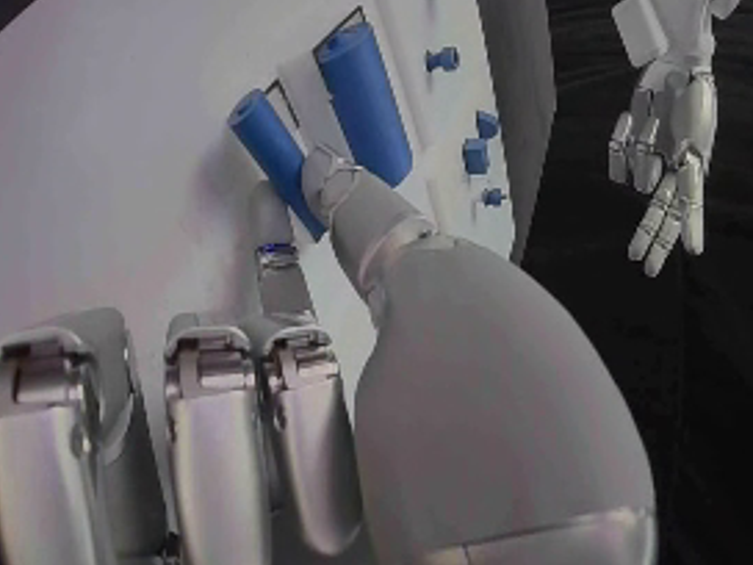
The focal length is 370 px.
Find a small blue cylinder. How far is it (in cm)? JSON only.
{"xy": [352, 70], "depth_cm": 14.3}
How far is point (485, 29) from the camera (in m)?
0.339
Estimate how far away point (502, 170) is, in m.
0.404
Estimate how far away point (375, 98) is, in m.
0.152
